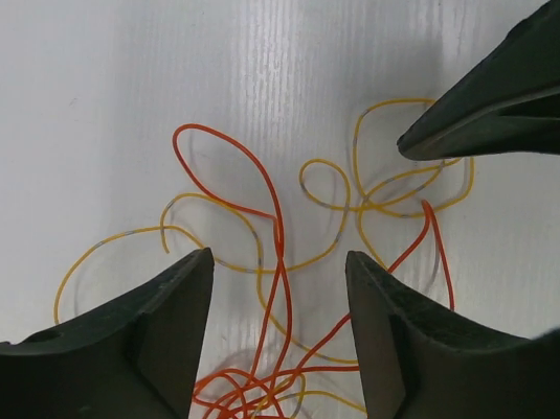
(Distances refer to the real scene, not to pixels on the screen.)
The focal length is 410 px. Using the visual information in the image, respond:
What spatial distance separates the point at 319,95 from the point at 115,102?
9.6cm

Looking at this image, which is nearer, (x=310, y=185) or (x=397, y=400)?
(x=397, y=400)

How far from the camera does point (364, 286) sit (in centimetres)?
10.9

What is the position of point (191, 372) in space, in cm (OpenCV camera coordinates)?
(-2.6, 4.7, 11.9)

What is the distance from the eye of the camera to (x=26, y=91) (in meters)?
0.198

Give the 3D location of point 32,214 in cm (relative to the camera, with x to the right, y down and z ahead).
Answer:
(-11.9, 0.3, 20.0)

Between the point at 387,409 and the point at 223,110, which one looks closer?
the point at 387,409

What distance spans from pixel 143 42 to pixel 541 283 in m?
0.218

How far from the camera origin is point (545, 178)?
184 millimetres

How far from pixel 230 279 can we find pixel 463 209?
4.48 inches

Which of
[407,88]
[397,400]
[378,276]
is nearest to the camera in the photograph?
[397,400]

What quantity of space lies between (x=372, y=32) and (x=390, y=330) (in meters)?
0.151

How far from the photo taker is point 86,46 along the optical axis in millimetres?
196

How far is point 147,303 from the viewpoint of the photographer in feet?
0.311

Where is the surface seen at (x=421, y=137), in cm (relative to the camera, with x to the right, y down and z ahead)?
(3.6, -1.8, 10.3)

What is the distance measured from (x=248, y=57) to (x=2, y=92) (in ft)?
0.390

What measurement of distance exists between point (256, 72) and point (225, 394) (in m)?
0.154

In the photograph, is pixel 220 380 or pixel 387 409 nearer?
pixel 387 409

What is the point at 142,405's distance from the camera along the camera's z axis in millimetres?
83

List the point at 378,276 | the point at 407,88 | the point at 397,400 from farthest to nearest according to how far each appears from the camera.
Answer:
the point at 407,88 → the point at 378,276 → the point at 397,400

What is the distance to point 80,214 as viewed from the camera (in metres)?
0.198

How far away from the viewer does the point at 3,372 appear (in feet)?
0.150

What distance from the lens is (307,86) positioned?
0.190 m
